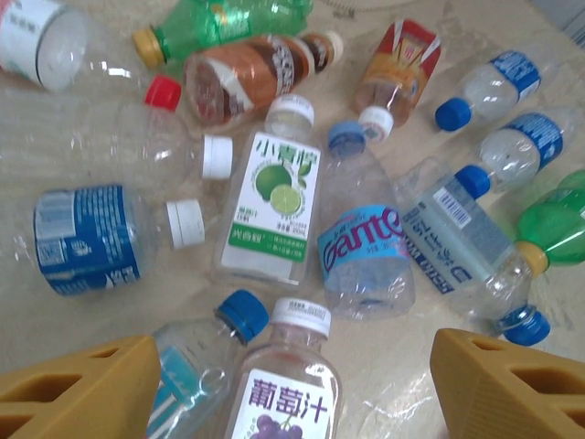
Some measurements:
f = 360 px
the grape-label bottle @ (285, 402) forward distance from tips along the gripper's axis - 3 in.
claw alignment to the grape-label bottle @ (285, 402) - Left by 0 in, down by 4 in.
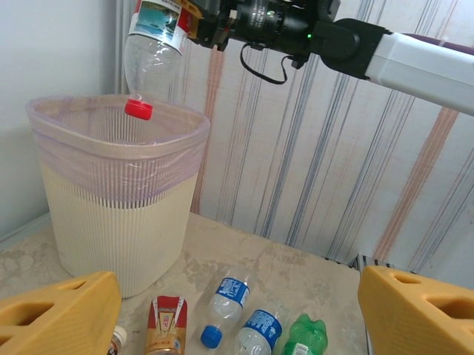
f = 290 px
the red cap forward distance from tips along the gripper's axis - 11 in.
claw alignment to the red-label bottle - Left by 4 in, up by 2 in.
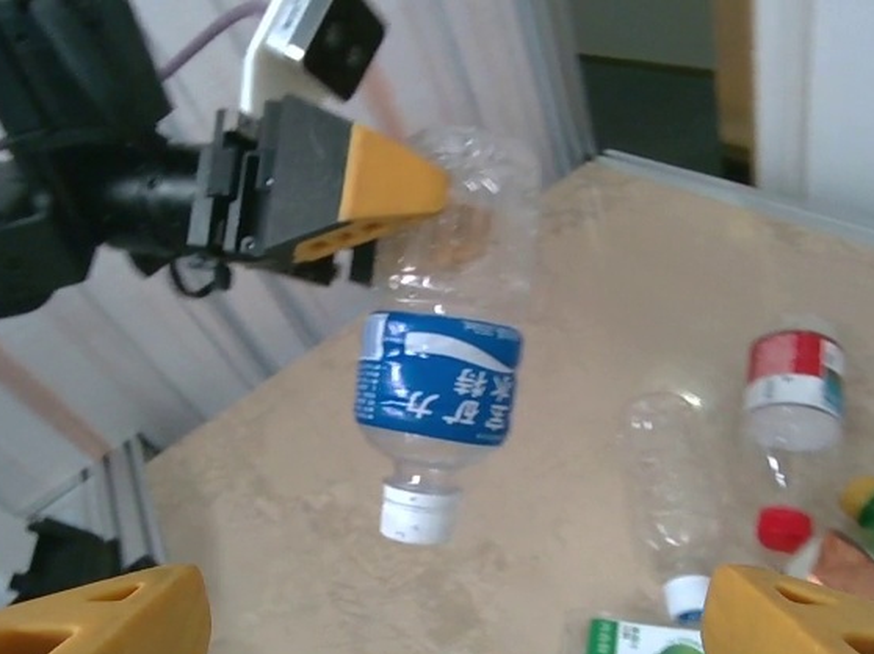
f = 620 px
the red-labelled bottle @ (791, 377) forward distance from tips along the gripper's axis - 12 in.
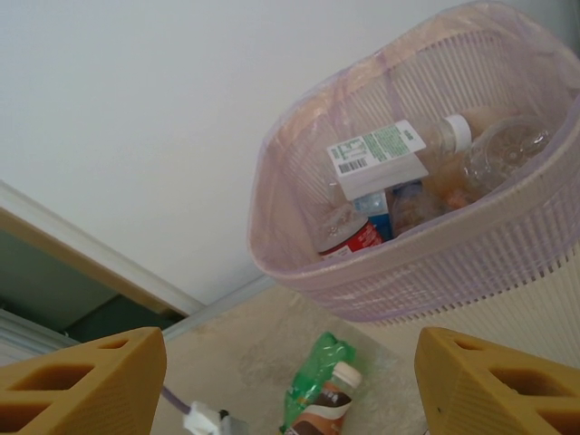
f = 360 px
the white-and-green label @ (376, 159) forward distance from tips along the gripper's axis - 11 in.
